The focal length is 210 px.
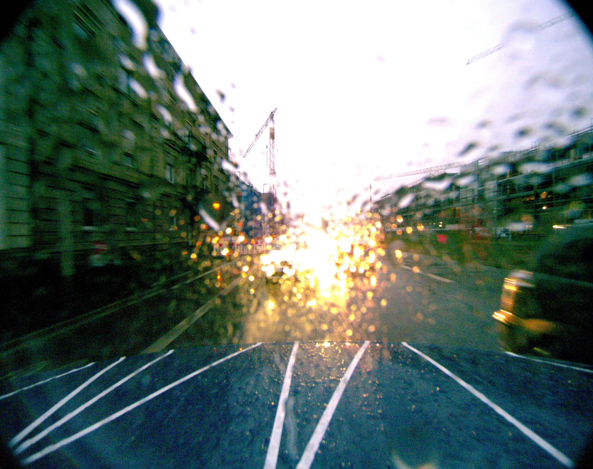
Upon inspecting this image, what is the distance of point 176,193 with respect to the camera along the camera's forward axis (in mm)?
16066

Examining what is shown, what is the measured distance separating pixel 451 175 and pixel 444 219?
14.4 m

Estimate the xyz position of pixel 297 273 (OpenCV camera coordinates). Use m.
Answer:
(-0.01, 1.08, 6.21)

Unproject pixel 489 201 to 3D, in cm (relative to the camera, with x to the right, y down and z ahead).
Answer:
(4692, -857, 5100)

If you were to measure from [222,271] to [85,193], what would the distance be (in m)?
7.93

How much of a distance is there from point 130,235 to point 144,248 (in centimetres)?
119

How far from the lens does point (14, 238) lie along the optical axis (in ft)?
22.7

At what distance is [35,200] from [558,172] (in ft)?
225

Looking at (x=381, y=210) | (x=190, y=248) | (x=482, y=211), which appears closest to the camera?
(x=190, y=248)

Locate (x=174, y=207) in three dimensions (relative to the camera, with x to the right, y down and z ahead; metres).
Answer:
(-9.33, -2.23, 15.80)

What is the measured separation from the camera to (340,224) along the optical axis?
2221 inches

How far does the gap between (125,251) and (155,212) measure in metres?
3.29

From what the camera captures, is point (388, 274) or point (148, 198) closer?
point (388, 274)

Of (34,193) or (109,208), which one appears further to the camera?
(109,208)

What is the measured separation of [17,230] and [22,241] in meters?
0.38

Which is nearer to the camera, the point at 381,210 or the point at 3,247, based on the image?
the point at 3,247

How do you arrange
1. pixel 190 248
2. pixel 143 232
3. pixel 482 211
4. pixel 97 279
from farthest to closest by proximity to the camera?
pixel 482 211 → pixel 190 248 → pixel 143 232 → pixel 97 279

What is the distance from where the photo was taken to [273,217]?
3984 centimetres

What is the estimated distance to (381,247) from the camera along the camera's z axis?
16808mm

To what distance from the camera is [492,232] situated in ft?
150

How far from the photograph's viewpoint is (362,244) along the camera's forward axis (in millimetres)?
9653

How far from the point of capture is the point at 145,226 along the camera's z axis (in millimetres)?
12799

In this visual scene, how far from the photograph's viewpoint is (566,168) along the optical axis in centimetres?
3711
